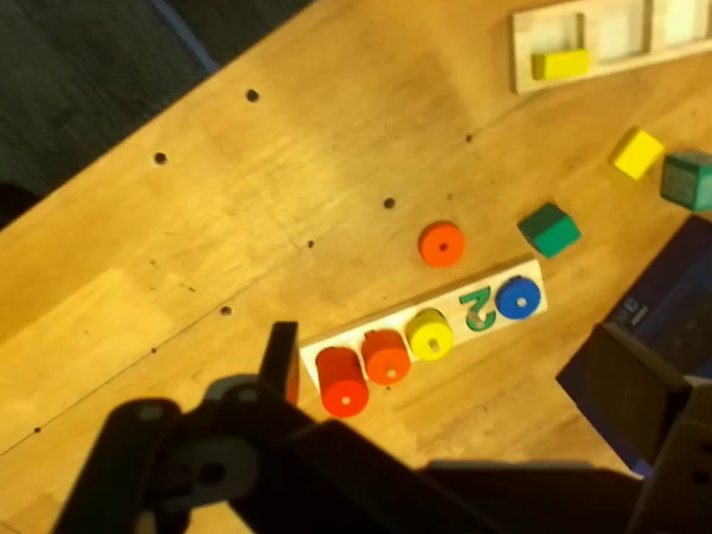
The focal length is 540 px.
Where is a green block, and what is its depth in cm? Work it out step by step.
Pixel: (552, 231)
Opposite edges: (529, 244), (569, 215)
Size in the image = sqrt((569 - 529)**2 + (244 - 215)**2) = 49 px
True size ~ 3.7 cm
Distance from the camera = focal length * true size / size in the image = 540 * 3.7 / 49 = 40.8 cm
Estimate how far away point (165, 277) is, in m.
0.430
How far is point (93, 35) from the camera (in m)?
1.145
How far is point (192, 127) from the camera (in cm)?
38.6
